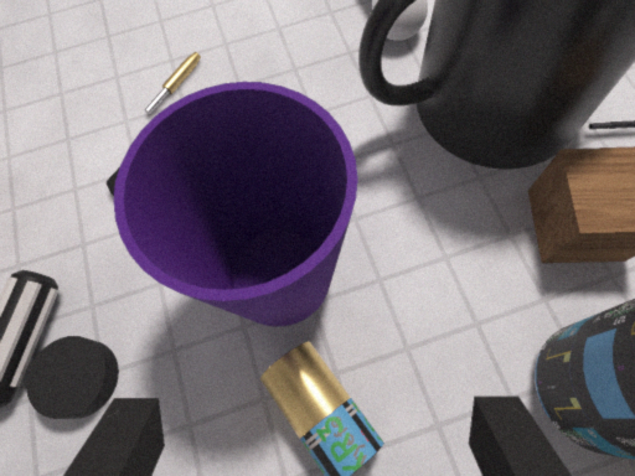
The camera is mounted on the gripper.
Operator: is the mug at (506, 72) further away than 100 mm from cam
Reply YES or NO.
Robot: YES
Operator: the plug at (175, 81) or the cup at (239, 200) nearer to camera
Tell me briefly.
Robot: The cup, it seems.
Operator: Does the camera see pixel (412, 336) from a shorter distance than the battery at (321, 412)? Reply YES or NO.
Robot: NO
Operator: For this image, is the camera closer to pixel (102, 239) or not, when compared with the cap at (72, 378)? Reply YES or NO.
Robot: NO
